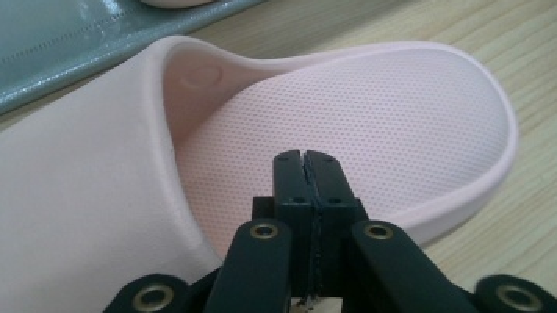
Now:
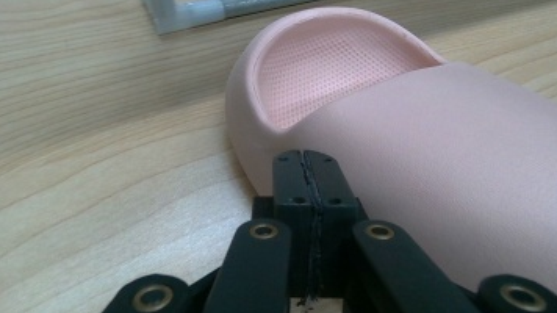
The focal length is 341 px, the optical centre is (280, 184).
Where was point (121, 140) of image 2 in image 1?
out of view
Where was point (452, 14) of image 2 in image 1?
[271, 50]
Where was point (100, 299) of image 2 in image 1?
out of view
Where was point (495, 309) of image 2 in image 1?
on the gripper
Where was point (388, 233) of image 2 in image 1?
on the gripper
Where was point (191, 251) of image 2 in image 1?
out of view
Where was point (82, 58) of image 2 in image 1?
out of view
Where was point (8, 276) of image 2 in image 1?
out of view
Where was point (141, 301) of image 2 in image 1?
on the gripper
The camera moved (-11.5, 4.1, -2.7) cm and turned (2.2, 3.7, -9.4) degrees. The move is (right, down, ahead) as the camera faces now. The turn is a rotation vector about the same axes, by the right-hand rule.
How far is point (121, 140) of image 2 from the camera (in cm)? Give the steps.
Match in image 1: out of view, so can't triangulate
Depth ~ 14.4 cm
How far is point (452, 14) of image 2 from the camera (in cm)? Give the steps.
Match in image 1: (271, 50)
Lens distortion: small
With the camera's turn undone = (271, 50) rotated by (-2.2, -3.7, 9.4) degrees = (270, 63)
Shift in x = 270 - 452 = -182 px
Pixels from centre = 270 - 280 = -10 px
Depth = (focal length * move right - pixels from centre * move ahead) / shift = (341 * (-11.5) - (-10) * (-2.7)) / (-182) = (-3921.5 - 27) / (-182) = -3948.5 / (-182) = 21.7 cm
